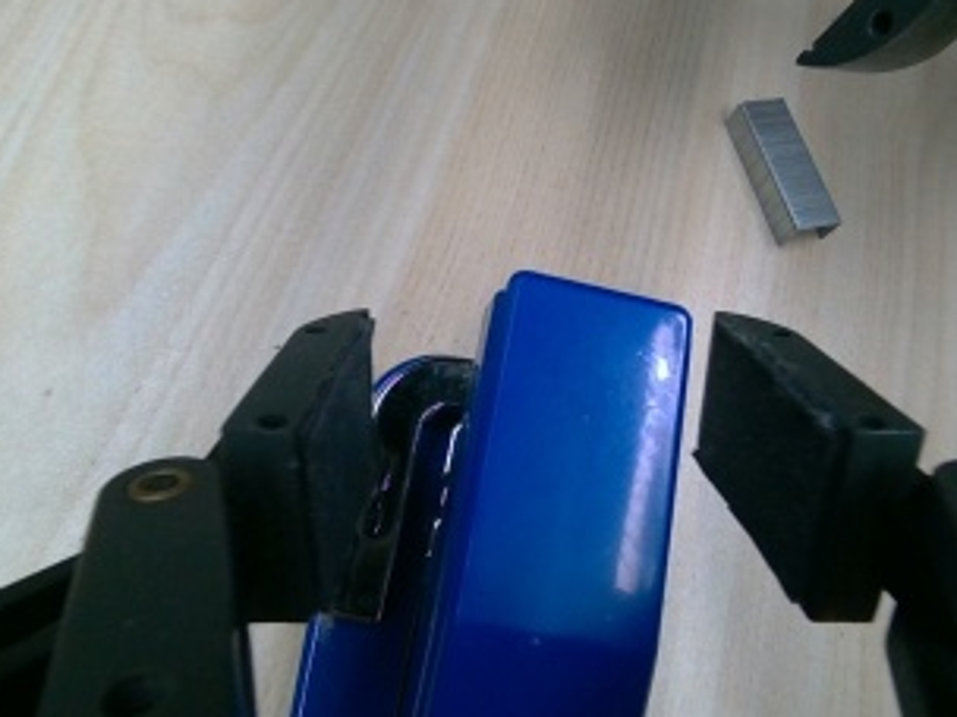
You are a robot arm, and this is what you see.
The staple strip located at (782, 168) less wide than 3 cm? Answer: yes
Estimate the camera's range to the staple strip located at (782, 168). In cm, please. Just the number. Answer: 15.9
